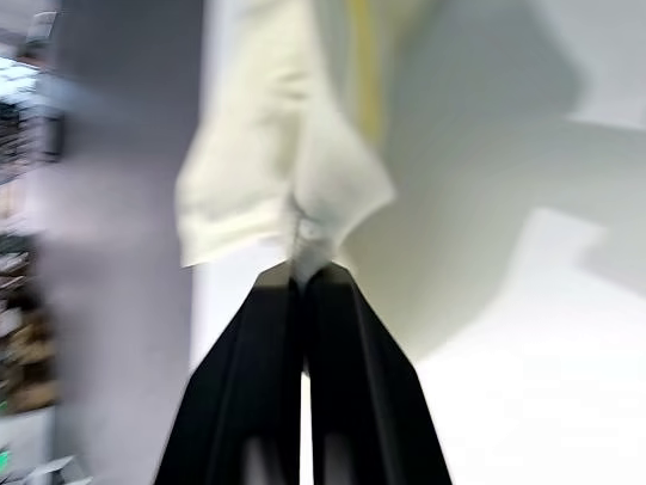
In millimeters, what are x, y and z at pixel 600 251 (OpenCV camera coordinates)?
(119, 4, 152)

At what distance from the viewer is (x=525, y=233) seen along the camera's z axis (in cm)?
17.7

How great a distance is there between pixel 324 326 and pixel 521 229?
15.1 cm

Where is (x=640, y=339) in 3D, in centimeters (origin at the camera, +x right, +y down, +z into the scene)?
(12.5, 3.8, 13.7)

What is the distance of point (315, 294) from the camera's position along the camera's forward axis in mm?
75

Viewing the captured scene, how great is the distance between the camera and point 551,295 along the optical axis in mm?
165

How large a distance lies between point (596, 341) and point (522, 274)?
0.042m

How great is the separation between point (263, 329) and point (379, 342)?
0.070ft

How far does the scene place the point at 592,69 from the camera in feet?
0.530

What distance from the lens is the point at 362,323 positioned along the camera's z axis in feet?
0.220

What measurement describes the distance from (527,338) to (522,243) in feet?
0.153

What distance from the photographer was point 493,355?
18.1 centimetres

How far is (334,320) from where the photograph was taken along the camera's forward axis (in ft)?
0.223

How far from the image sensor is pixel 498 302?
18.3 cm

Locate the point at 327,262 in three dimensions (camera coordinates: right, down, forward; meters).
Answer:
(0.001, 0.005, 0.085)

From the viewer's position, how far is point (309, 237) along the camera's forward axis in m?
0.088
